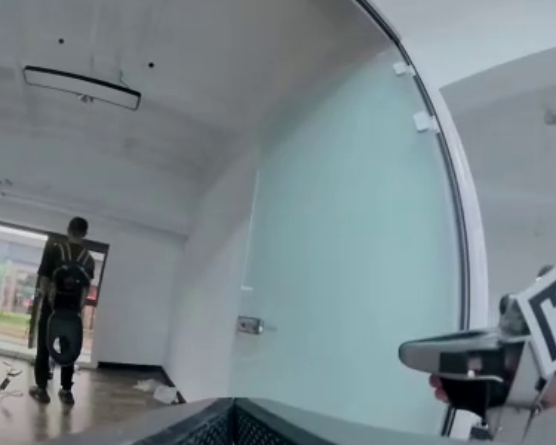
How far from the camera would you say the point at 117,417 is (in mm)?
1096

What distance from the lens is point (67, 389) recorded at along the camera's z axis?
1125 mm

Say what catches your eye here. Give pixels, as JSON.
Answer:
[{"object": "door", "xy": [346, 276]}]

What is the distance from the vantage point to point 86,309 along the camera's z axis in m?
2.263

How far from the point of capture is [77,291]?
143.3cm

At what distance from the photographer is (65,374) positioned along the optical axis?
1170 millimetres
